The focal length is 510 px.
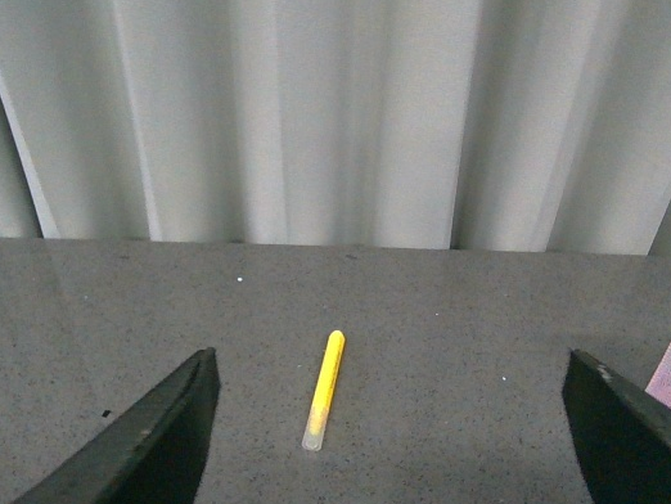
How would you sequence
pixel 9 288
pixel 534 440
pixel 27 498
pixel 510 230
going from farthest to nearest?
pixel 510 230 → pixel 9 288 → pixel 534 440 → pixel 27 498

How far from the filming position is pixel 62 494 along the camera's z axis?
0.06 m

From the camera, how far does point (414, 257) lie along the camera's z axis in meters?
0.65

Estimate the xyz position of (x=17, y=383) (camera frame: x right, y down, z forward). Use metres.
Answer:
(-0.280, 0.116, 0.446)

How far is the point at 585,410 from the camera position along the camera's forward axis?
0.297ft

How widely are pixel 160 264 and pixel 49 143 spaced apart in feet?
0.61

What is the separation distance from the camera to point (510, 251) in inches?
26.55

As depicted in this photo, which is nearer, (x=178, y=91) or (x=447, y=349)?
(x=447, y=349)

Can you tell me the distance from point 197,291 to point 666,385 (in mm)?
459

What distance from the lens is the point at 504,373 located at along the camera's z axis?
47.6 centimetres

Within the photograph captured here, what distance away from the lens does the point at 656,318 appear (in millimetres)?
561

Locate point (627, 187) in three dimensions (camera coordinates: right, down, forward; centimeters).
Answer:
(36.7, -8.1, 63.7)

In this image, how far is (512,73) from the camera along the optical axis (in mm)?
576

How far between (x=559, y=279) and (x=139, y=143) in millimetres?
522

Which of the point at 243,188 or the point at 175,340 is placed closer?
the point at 175,340

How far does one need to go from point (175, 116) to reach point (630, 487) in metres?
0.58

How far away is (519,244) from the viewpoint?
0.67 metres

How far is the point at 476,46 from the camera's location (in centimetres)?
53.3

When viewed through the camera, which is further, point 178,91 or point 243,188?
point 243,188

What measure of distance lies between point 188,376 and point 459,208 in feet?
2.02

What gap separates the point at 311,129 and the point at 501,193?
0.829 ft

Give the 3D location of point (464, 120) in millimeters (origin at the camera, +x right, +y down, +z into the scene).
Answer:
(143, -146, 569)

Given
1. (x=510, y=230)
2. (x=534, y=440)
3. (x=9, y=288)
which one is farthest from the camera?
(x=510, y=230)
